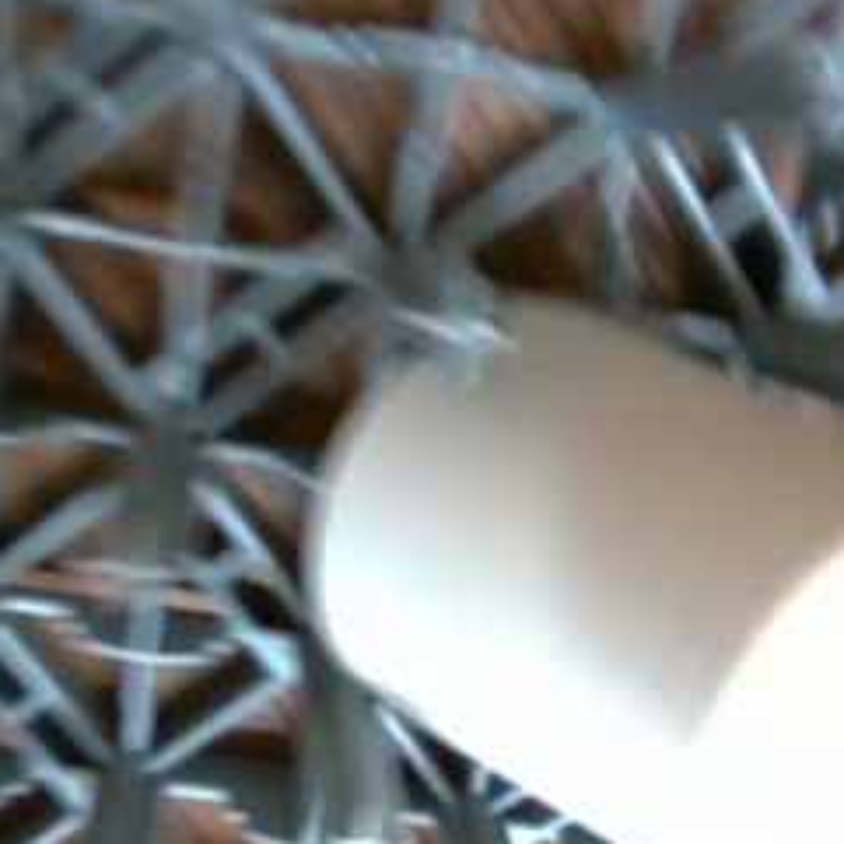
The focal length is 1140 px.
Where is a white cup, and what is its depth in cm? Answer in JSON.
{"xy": [656, 590], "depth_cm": 13.2}
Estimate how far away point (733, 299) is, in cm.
21.7
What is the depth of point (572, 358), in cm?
16.4
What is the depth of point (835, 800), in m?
0.134
